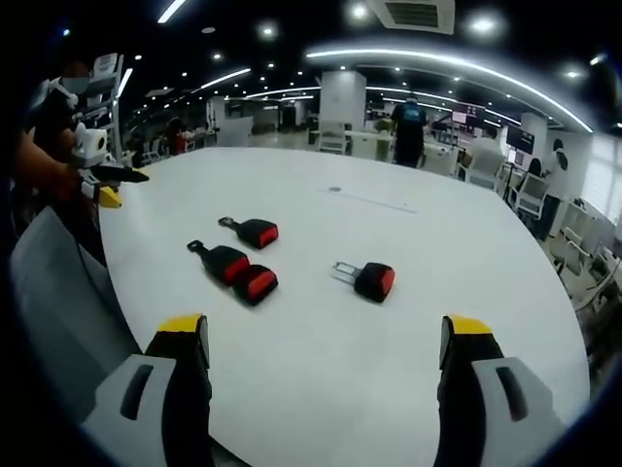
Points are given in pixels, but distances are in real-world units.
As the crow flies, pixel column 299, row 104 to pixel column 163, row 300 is 6.11 m.
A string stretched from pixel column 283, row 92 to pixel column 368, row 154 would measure 3.81 m.
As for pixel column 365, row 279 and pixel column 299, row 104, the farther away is pixel column 299, row 104.
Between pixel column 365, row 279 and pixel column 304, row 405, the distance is 0.18 m.
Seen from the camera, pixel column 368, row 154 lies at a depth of 3.17 m.
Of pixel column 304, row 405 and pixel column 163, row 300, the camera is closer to pixel column 304, row 405.
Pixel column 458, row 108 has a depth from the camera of 2.54 m.
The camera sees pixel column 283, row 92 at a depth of 5.02 m.
